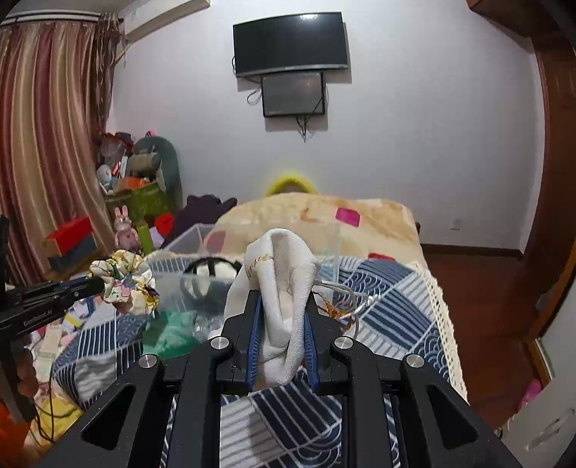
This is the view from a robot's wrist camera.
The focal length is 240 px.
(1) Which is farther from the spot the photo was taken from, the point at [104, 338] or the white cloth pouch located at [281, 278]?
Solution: the point at [104, 338]
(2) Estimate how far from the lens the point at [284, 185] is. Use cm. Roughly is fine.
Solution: 162 cm
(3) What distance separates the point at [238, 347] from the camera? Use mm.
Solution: 76 mm
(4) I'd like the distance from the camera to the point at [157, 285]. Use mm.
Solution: 276 mm
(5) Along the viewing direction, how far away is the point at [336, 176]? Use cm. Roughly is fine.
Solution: 154 cm
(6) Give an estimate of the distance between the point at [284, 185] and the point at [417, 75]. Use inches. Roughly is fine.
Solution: 49 in
